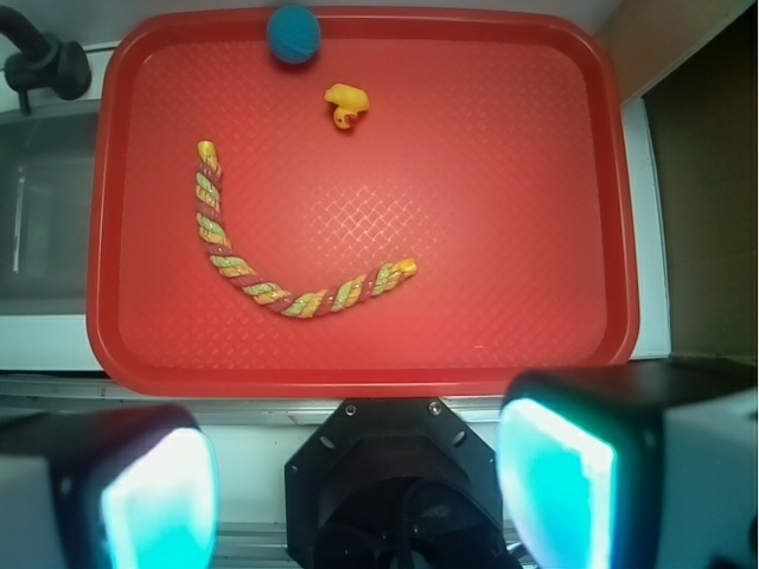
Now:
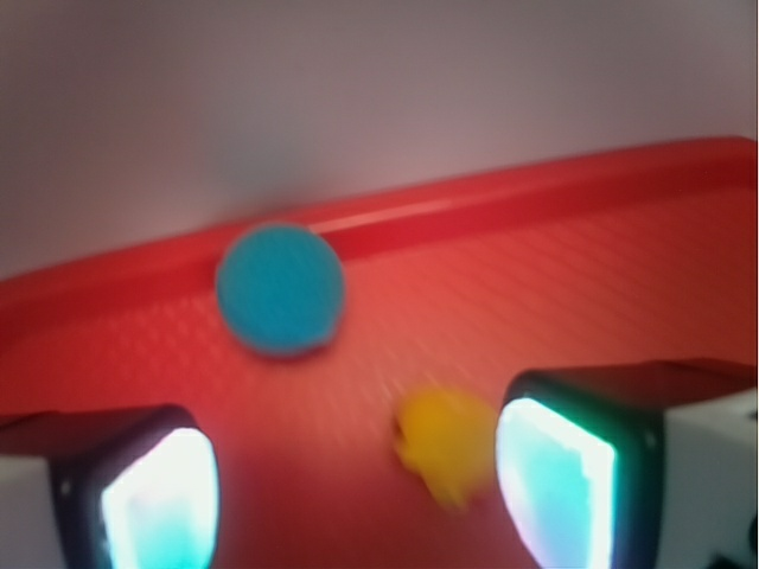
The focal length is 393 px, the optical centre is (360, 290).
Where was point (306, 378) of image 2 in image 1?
[297, 82]
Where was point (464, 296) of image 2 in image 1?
[376, 63]
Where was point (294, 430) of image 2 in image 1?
[287, 101]
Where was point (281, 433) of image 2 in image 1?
[281, 101]
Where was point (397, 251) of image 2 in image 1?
[351, 37]
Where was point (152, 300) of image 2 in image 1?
[233, 37]
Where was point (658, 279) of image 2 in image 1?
[472, 76]
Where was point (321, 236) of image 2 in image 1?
[316, 20]
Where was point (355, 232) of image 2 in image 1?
[332, 21]
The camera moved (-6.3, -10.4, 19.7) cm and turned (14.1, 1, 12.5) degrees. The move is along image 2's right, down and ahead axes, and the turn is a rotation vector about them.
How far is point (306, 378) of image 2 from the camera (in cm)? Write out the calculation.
Same point in image 1: (297, 82)
Lens distortion: small
Without the rotation = (297, 82) rotated by (-14.1, -1, -12.5) degrees = (266, 209)
Shift in y = 209 - 378 = -169 px
Pixels from centre = 209 - 290 = -81 px
Depth = (focal length * move down - pixels from centre * move ahead) / shift = (393 * (-10.4) - (-81) * 19.7) / (-169) = (-4087.2 - (-1595.7)) / (-169) = -2491.5 / (-169) = 14.7 cm
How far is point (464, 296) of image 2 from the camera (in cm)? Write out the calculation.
Same point in image 1: (376, 63)
Lens distortion: small
Without the rotation = (376, 63) rotated by (-14.1, -1, -12.5) degrees = (333, 180)
Shift in x = 333 - 464 = -131 px
Pixels from centre = 333 - 360 = -27 px
Depth = (focal length * move right - pixels from centre * move ahead) / shift = (393 * (-6.3) - (-27) * 19.7) / (-131) = (-2475.9 - (-531.9)) / (-131) = -1944 / (-131) = 14.8 cm
